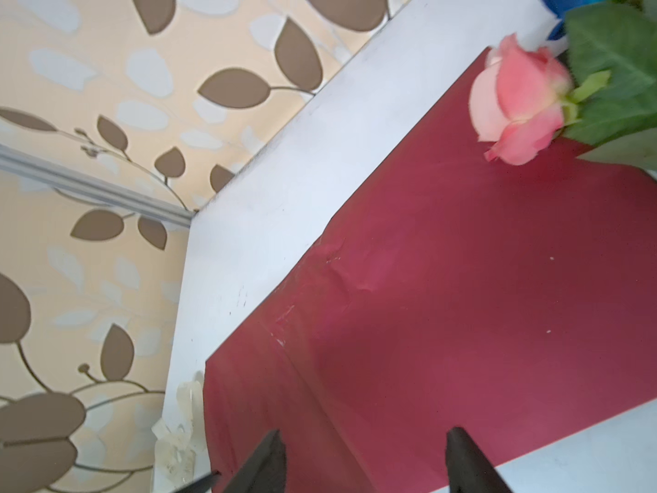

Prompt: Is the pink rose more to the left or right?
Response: Right.

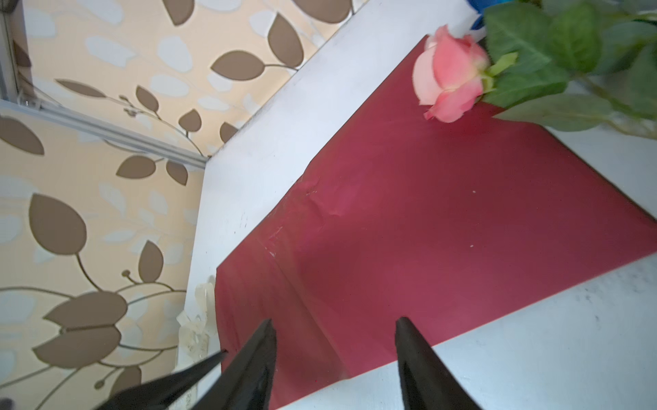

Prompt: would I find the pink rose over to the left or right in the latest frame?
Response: Right.

